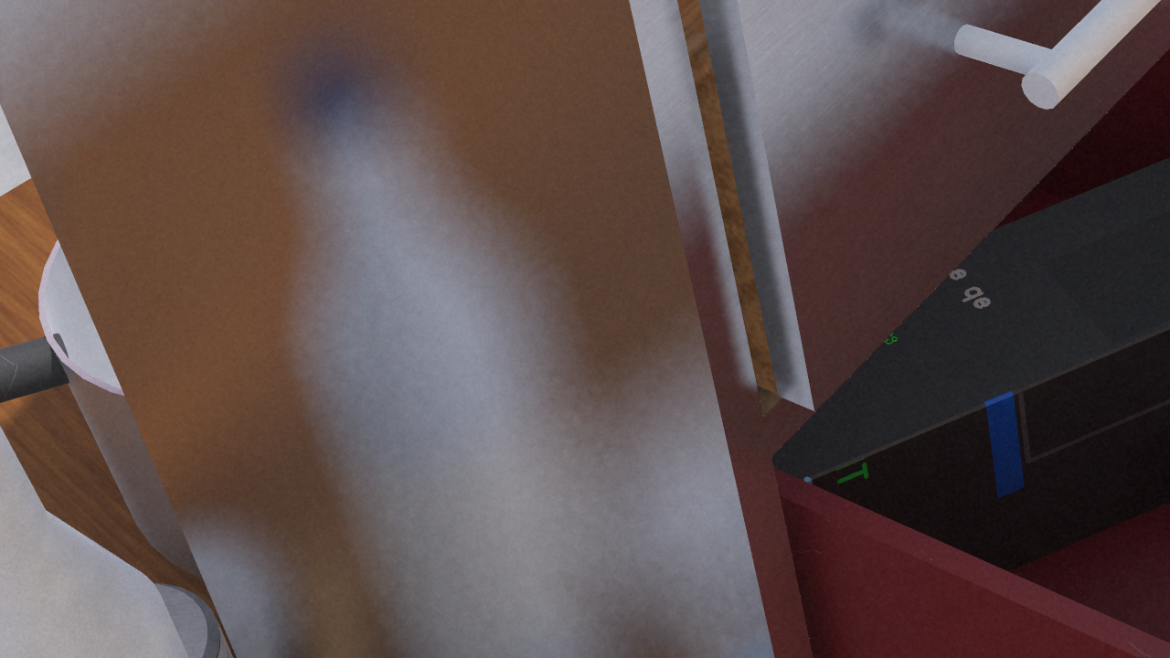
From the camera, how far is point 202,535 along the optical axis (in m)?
0.956

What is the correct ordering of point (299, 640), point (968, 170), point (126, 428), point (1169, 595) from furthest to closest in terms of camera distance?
point (126, 428)
point (299, 640)
point (1169, 595)
point (968, 170)

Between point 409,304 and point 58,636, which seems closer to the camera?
point 409,304

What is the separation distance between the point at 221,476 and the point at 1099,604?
0.309 metres

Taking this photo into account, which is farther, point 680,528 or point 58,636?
point 58,636

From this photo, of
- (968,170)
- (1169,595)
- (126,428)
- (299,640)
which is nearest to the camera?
(968,170)

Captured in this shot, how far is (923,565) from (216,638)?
17.68 inches

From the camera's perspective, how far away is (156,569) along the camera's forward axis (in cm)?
114.3

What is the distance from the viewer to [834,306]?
661 millimetres

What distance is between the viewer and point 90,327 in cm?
116.6

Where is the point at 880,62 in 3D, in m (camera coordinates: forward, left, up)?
(0.641, -0.074, 0.066)

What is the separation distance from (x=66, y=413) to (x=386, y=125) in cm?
59.7

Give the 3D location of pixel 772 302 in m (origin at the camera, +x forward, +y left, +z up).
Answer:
(0.653, -0.048, 0.007)

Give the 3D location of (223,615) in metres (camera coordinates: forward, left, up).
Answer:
(0.995, 0.140, -0.111)

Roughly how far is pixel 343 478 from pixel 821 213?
0.253 m

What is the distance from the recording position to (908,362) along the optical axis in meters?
0.789

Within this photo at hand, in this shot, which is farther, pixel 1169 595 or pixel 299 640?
pixel 299 640

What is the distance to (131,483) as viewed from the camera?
3.655 ft

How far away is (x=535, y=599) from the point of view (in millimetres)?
800

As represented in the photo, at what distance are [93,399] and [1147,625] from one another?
478 mm

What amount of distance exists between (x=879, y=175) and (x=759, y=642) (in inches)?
5.68

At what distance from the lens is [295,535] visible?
0.897 m

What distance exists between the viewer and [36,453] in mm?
1218
